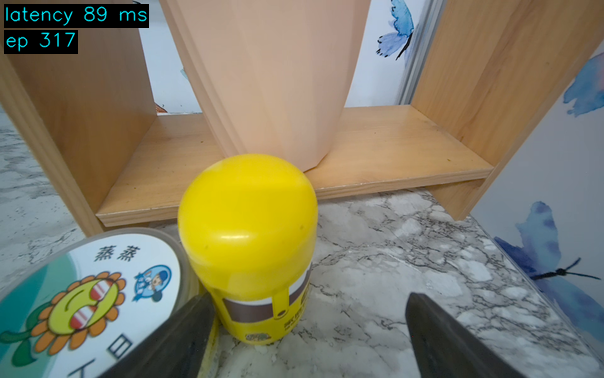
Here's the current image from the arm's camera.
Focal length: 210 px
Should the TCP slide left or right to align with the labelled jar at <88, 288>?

Left.

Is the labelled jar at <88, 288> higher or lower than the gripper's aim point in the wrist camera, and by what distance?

Up: 0.2 inches.

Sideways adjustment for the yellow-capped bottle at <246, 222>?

Left: 1.0 inches.

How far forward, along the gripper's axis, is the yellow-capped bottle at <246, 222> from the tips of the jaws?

0.5 inches.

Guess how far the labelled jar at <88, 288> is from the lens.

3.8 inches.

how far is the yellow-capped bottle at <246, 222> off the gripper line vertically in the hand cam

Up: 1.3 inches.

